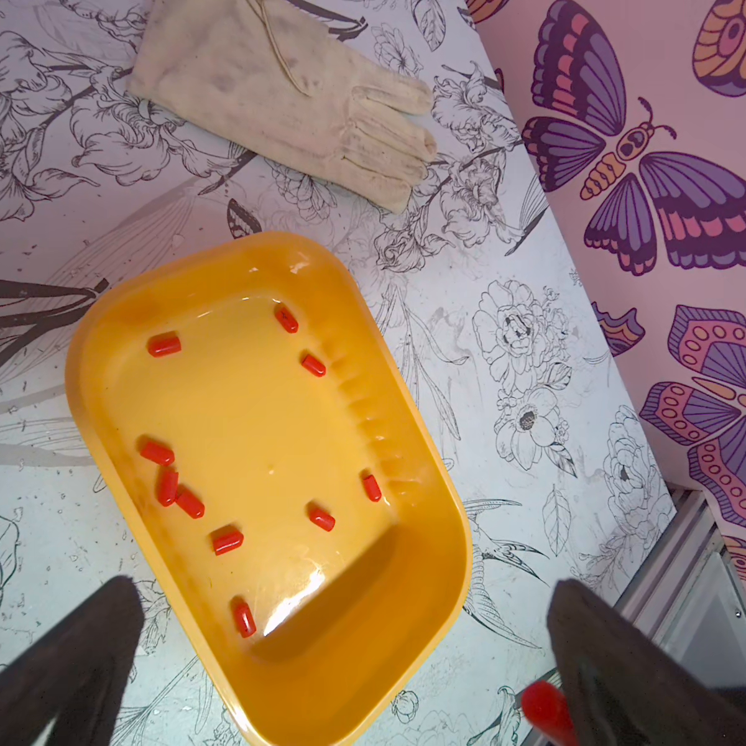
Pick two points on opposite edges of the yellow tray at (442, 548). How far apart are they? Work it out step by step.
True size ≈ 24.8 cm
Opposite edges: (171, 262), (388, 705)
Apparent size = √((388 - 171)² + (705 - 262)²) = 493 px
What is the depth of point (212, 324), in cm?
27.9
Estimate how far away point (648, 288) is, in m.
0.491
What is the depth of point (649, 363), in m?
0.521
